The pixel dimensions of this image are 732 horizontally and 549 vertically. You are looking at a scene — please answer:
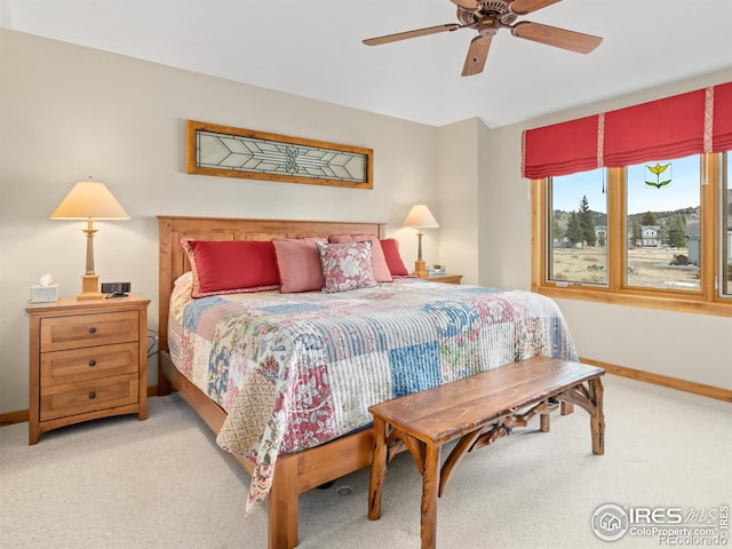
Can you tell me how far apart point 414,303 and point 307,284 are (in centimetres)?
96

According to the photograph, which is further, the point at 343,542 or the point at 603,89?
the point at 603,89

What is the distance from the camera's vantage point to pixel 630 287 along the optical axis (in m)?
3.69

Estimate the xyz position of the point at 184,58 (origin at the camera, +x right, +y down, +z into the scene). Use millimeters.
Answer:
(-1315, -1563, 3096)

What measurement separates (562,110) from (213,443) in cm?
397

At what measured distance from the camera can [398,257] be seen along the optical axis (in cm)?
384

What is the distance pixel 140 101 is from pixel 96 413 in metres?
2.13

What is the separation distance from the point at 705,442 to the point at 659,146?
7.14 feet

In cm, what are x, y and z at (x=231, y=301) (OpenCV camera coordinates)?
(-79, 16, 252)

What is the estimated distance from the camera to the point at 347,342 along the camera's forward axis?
1746 millimetres

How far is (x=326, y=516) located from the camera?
1739 millimetres

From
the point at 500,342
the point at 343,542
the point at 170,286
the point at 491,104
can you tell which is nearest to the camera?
the point at 343,542

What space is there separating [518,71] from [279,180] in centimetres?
218

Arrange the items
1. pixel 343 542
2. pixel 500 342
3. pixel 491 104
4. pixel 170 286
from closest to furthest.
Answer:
pixel 343 542 < pixel 500 342 < pixel 170 286 < pixel 491 104

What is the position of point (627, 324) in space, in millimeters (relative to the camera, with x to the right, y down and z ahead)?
(2198, 418, 3590)

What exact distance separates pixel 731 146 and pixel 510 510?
2932 millimetres

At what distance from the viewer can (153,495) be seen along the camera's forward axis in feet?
6.14

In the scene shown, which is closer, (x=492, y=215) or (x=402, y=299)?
(x=402, y=299)

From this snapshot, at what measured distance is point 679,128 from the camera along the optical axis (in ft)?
10.5

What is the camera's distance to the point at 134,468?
210 centimetres

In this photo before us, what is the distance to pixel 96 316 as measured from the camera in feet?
8.23

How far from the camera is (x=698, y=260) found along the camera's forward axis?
3285 millimetres

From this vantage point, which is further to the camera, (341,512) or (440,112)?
(440,112)
